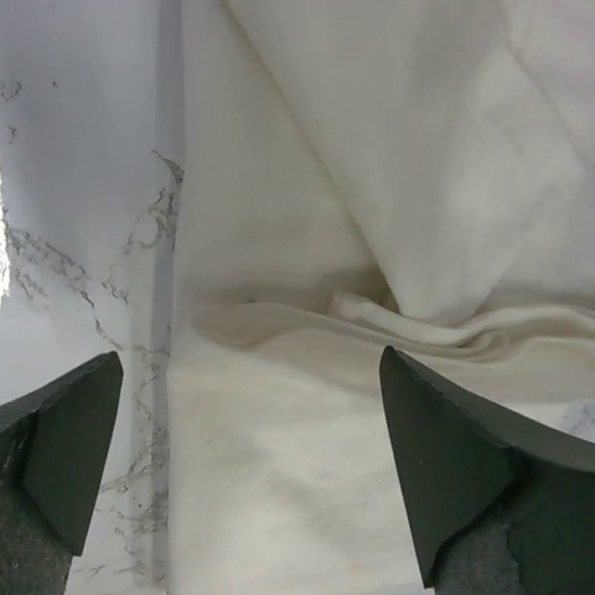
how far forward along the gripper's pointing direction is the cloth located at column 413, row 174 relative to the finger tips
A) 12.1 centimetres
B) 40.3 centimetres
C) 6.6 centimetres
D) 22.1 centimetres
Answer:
C
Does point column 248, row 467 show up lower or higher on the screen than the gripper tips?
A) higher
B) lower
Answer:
B
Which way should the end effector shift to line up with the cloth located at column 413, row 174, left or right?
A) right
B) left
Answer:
A
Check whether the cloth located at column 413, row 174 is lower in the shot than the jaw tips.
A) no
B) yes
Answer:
A
